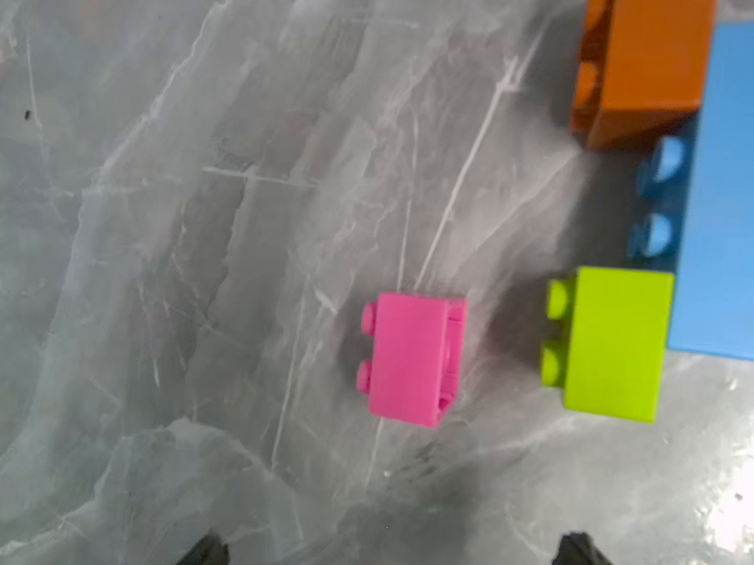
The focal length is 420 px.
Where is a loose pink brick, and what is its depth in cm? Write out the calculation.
Location: (414, 356)
Edges: (405, 422), (416, 295)
Size in pixels = sqrt((416 - 405)**2 + (422 - 295)**2) = 127 px
Real size ~ 3.2 cm
Depth = focal length * real size / size in pixels = 420 * 3.2 / 127 = 10.6 cm
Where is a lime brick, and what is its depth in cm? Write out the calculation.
Location: (611, 344)
Edges: (593, 414), (614, 268)
Size in pixels = sqrt((614 - 593)**2 + (414 - 268)**2) = 148 px
Real size ~ 3.2 cm
Depth = focal length * real size / size in pixels = 420 * 3.2 / 148 = 9.1 cm
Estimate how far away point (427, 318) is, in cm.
10.9
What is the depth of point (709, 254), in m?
0.090
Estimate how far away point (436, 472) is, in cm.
14.3
